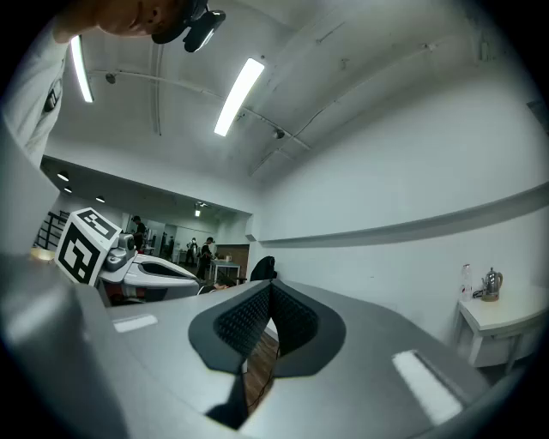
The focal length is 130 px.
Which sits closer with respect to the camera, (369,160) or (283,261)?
(369,160)

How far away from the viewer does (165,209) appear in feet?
16.221

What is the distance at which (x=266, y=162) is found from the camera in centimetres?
295.8

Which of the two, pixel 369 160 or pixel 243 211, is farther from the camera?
pixel 243 211

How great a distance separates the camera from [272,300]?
0.318 ft

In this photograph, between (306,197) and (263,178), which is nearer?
(306,197)

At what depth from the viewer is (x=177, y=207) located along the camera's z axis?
5281mm

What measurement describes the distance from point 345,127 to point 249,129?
1.745m

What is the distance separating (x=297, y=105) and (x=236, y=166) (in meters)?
2.258

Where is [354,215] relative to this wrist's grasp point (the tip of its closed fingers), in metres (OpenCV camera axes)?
(0.920, -0.071, 1.233)

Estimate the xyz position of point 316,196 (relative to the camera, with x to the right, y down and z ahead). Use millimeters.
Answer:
(632, -317, 1921)

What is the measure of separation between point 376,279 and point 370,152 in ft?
4.888

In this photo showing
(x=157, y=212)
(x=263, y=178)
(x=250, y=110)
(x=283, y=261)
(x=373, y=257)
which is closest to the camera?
(x=373, y=257)

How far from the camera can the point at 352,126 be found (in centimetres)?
153.8

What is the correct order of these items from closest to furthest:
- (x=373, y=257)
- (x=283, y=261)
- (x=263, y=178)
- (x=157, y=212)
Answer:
(x=373, y=257)
(x=283, y=261)
(x=263, y=178)
(x=157, y=212)

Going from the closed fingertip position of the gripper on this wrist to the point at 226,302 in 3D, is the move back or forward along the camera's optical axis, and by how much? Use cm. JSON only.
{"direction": "back", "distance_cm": 3.8}

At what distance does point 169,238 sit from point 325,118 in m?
7.294

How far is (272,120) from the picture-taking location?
1890mm

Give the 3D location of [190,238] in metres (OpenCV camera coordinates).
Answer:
(-4.060, 1.040, 5.506)

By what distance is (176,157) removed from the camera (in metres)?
2.410

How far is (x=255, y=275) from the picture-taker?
224.8 centimetres

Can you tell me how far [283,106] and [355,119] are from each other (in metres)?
1.138

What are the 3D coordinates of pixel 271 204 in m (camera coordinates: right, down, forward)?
(-0.088, -0.304, 3.030)

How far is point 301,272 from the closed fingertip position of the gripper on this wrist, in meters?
2.106

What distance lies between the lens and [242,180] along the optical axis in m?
3.350

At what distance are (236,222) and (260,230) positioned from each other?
2463 millimetres

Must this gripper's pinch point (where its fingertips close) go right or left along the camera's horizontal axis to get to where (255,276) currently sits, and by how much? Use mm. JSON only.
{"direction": "left", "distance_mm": 362}
